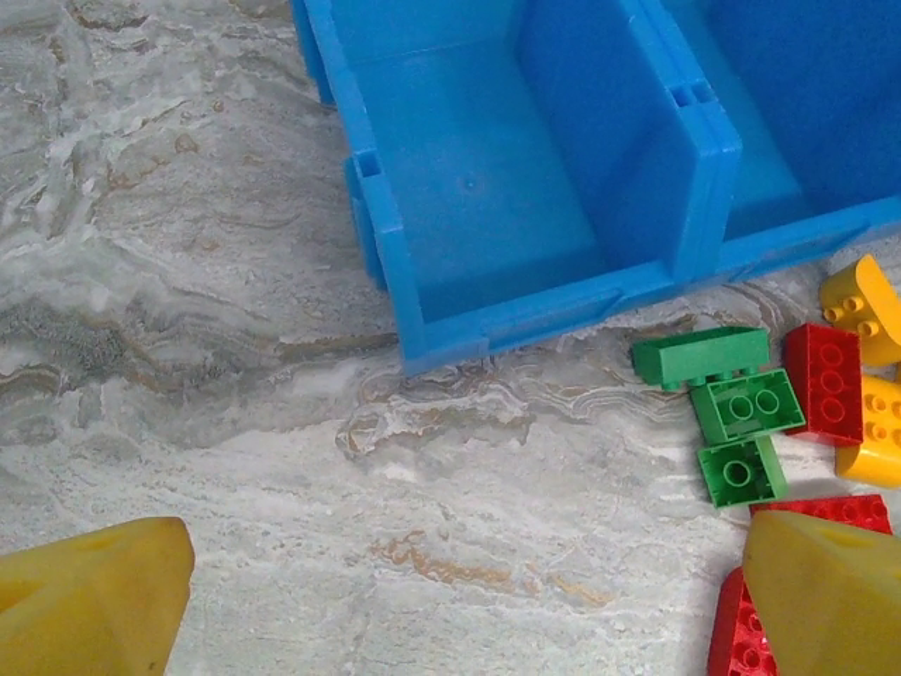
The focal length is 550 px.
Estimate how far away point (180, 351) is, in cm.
30.2
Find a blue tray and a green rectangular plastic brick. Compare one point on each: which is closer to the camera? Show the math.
Blue tray: pixel (565, 165), depth ≈ 35.6 cm
Green rectangular plastic brick: pixel (714, 352), depth ≈ 29.2 cm
Depths: 29.2 < 35.6
Answer: green rectangular plastic brick
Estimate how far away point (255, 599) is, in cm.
26.6
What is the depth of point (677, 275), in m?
0.275
